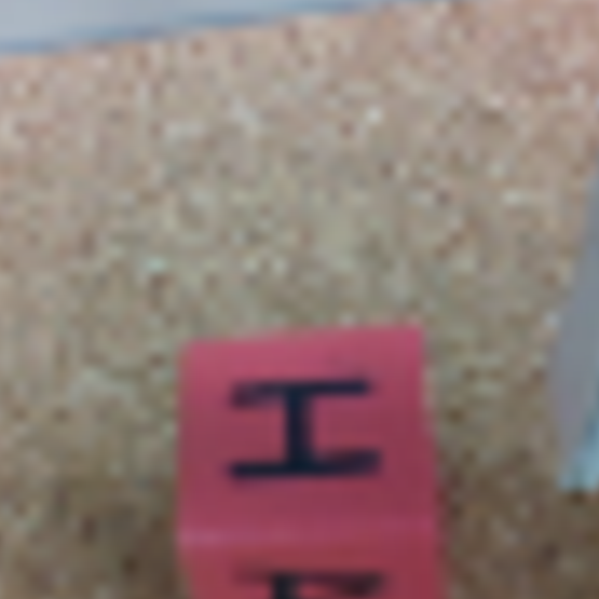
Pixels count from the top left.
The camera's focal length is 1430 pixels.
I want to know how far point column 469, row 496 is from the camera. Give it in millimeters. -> approx. 228 millimeters
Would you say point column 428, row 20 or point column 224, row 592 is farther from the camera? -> point column 428, row 20
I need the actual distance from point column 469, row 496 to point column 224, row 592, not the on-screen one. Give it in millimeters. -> approx. 49 millimeters
